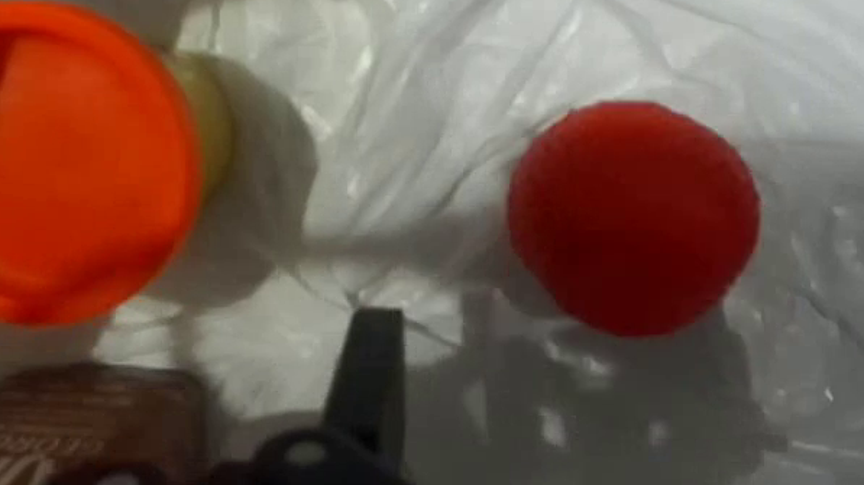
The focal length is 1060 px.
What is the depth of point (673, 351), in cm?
22.0
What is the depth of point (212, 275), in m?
0.214
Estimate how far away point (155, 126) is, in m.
0.162
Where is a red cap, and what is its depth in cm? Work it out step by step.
Position in the image: (58, 190)
Endpoints: (23, 321), (99, 15)
Apparent span = √((99 − 23)² + (321 − 15)²) = 315 px
Actual span ≈ 4.9 cm
Depth = focal length × actual span / apparent span = 1060 × 4.9 / 315 = 16.5 cm
